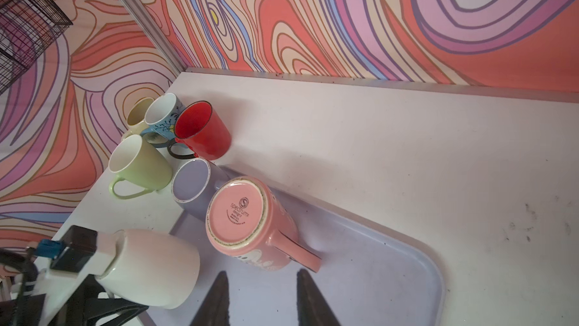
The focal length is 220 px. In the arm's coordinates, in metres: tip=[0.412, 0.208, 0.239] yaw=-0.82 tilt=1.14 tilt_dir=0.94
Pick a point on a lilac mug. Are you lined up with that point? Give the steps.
Lilac mug: pixel (192, 183)
Going straight down, the gripper lands at: (324, 310)
Offset right in the picture ≈ -0.161 m
Offset up in the picture ≈ 0.156 m
Picture right, in the arm's axes = (cos(yaw), sin(yaw)) = (cos(-0.82), sin(-0.82)) = (0.682, -0.731)
Picture up, in the arm's axes = (-sin(yaw), cos(yaw)) = (0.731, 0.682)
Move = offset right × picture right + offset up × picture up = -0.161 × (0.682, -0.731) + 0.156 × (0.731, 0.682) = (0.004, 0.224) m
New position = tip + move = (0.412, 0.208) + (0.004, 0.224) = (0.416, 0.432) m
Length of the move = √(0.004² + 0.224²) = 0.224 m
Lined up (within 0.02 m)? 0.224 ≥ 0.02, so no
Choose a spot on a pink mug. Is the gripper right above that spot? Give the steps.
Pink mug: pixel (246, 220)
Going straight down, the gripper lands at: (324, 310)
Offset right in the picture ≈ -0.056 m
Offset up in the picture ≈ 0.074 m
Picture right, in the arm's axes = (cos(yaw), sin(yaw)) = (cos(-0.82), sin(-0.82)) = (0.682, -0.731)
Picture up, in the arm's axes = (-sin(yaw), cos(yaw)) = (0.731, 0.682)
Move = offset right × picture right + offset up × picture up = -0.056 × (0.682, -0.731) + 0.074 × (0.731, 0.682) = (0.016, 0.091) m
New position = tip + move = (0.412, 0.208) + (0.016, 0.091) = (0.428, 0.299) m
Length of the move = √(0.016² + 0.091²) = 0.092 m
Lined up (within 0.02 m)? 0.092 ≥ 0.02, so no
